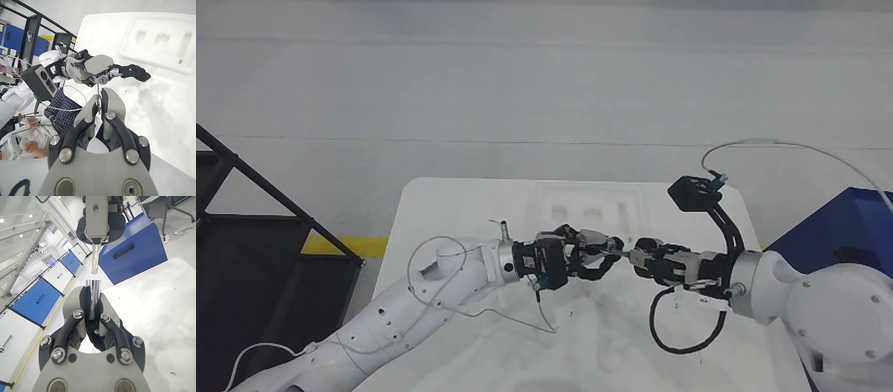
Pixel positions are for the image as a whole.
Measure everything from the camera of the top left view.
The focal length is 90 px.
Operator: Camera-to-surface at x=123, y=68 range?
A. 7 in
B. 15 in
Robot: A.
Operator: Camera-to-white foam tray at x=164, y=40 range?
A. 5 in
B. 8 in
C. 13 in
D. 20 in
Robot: C.
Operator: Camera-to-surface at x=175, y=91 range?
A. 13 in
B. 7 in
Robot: A.
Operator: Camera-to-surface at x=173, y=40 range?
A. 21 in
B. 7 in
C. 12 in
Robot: C.
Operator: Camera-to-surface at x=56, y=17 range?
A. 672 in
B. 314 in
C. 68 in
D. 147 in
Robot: C.
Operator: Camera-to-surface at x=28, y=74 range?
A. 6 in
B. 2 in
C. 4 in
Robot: A.
